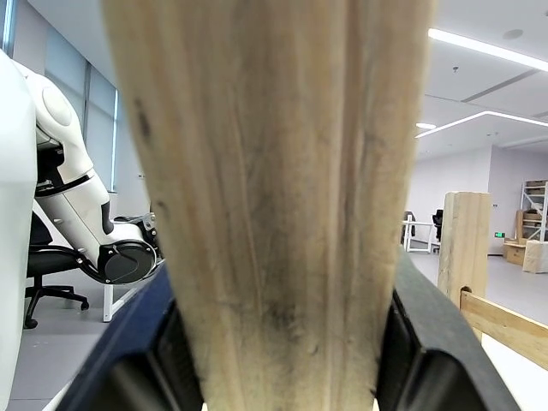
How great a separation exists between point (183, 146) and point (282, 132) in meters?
0.021

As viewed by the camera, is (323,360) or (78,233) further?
(78,233)

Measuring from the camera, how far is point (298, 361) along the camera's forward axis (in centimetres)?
6.5

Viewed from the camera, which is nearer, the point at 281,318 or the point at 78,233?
the point at 281,318

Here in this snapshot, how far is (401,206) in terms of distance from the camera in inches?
2.34

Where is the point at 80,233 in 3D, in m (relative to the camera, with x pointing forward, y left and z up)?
(0.381, 0.296, -0.022)

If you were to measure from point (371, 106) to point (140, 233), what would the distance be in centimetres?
45.0

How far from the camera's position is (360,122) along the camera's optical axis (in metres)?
0.053

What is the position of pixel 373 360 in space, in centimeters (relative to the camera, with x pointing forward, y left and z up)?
(6.4, -2.2, -3.5)

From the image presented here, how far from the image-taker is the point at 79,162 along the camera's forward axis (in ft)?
1.198

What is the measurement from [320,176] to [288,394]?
0.057 m

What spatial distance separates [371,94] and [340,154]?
0.49 inches

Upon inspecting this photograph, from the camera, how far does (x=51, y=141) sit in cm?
33.1

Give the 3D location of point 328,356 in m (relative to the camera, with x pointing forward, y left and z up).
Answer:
(0.064, -0.011, -0.034)

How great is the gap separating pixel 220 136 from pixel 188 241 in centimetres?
2.5

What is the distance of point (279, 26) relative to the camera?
4.7 centimetres

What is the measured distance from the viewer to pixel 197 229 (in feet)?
0.199

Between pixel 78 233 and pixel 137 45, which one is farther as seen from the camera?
pixel 78 233

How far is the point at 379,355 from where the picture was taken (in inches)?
2.51

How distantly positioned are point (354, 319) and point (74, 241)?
18.00 inches

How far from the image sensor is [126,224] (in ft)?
1.372
